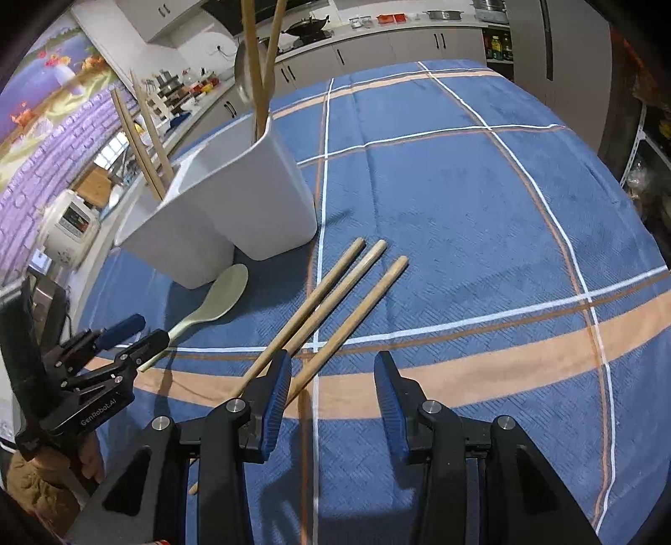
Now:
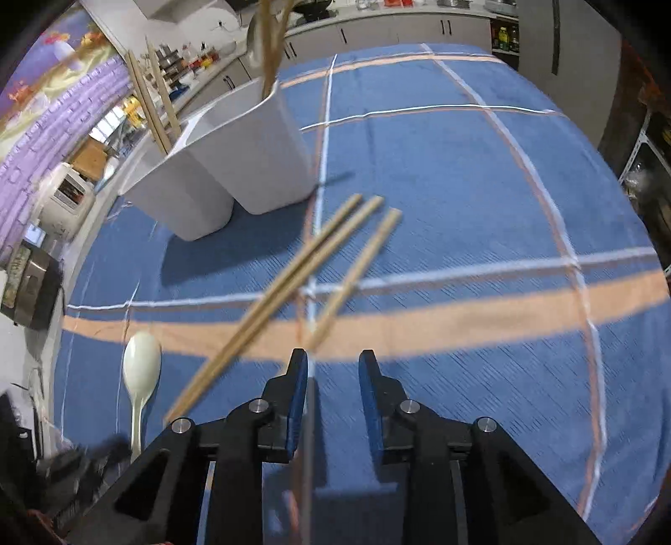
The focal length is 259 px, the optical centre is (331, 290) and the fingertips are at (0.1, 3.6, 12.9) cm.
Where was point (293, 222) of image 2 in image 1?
[295, 269]
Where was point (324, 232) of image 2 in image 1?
[327, 281]
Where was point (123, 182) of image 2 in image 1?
[119, 228]
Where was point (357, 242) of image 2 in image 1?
[361, 293]
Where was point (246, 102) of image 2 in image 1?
[240, 142]
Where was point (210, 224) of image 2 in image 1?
[211, 272]
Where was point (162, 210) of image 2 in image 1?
[160, 258]
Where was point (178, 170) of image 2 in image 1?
[173, 218]
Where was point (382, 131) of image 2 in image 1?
[384, 162]
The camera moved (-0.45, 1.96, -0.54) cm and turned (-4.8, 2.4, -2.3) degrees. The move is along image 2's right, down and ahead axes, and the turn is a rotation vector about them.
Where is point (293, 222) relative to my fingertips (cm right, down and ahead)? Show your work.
Same point in image 1: (295, 269)
Lens distortion: too large to triangulate
Depth by eye ≈ 18.6 cm
Right of the camera = (x − centre x) × depth / focal length = (293 − 331) × 18.6 / 259 = -2.7 cm
Down from the camera = (y − centre y) × depth / focal length = (222 − 290) × 18.6 / 259 = -4.9 cm
From the fingertips = (right, down, depth) − fingertips = (-2.7, -4.9, 18.6) − (0.1, 3.6, 12.9) = (-2.8, -8.5, 5.7) cm
Between the fingers? no
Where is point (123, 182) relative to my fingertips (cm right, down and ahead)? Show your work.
Same point in image 1: (119, 228)
Lens distortion: too large to triangulate
Depth by eye ≈ 15.9 cm
Right of the camera ≈ -18.6 cm
Down from the camera ≈ -9.6 cm
From the fingertips = (right, down, depth) − fingertips = (-18.6, -9.6, 15.9) − (0.1, 3.6, 12.9) = (-18.7, -13.2, 3.0) cm
Between the fingers? no
